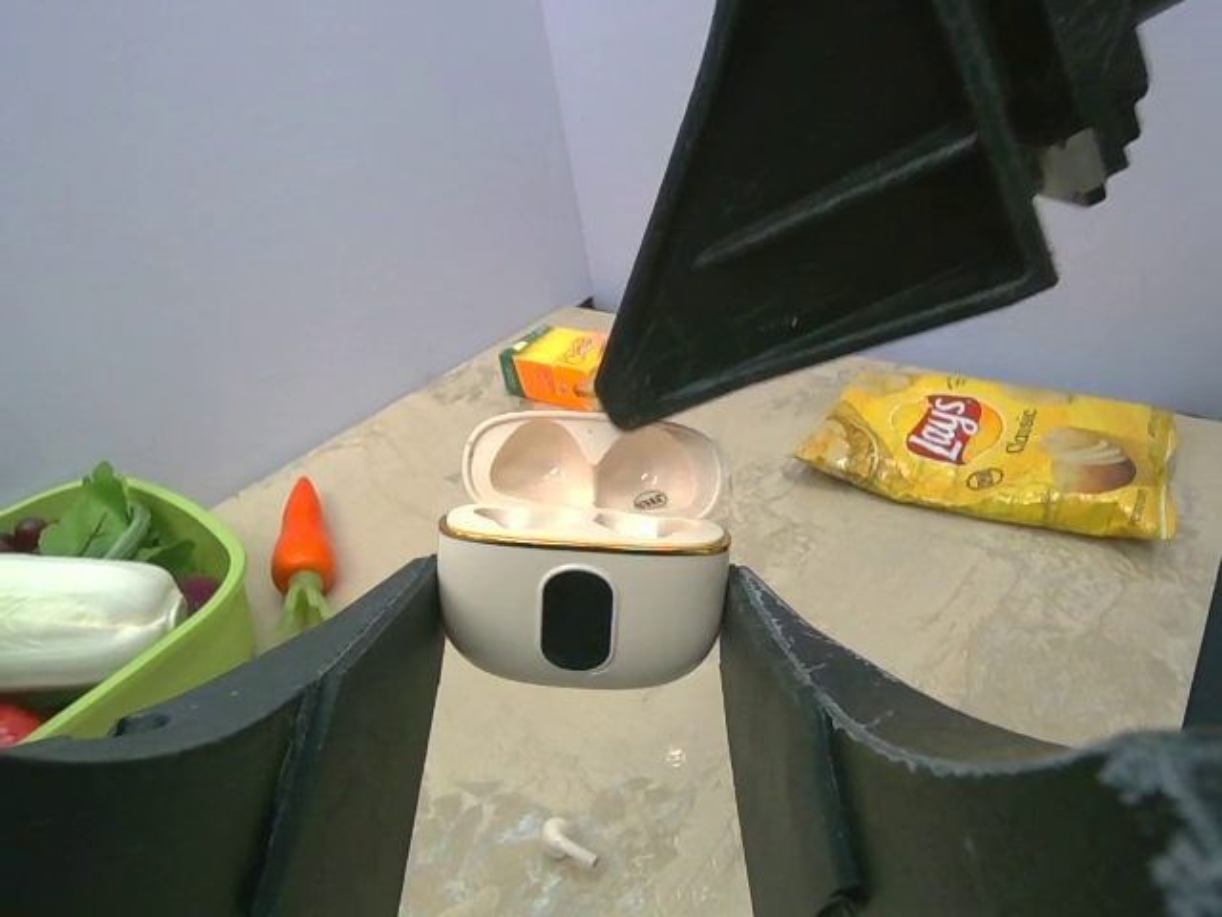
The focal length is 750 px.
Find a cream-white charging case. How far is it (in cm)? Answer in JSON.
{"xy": [583, 568], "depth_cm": 12.6}
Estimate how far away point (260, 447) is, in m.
0.695
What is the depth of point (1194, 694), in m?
0.375
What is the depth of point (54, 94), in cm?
51.4
